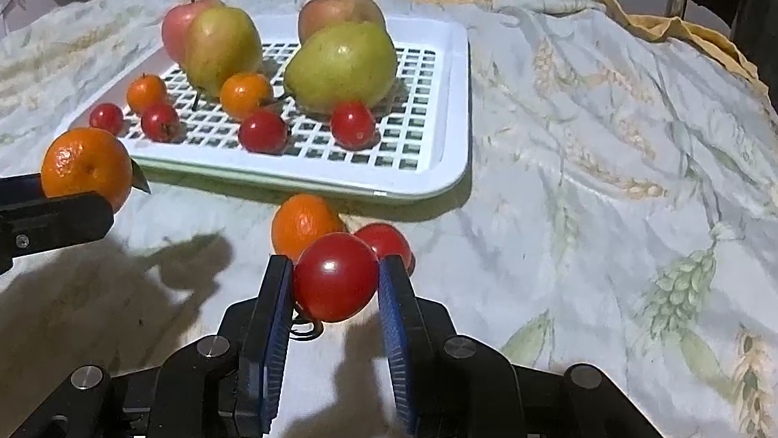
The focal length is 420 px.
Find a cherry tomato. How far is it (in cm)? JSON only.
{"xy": [351, 120], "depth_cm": 26.9}
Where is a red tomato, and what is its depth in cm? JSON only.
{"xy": [335, 275], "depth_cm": 11.4}
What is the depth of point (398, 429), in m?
0.14
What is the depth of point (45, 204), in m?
0.12
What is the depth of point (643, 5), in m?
1.21
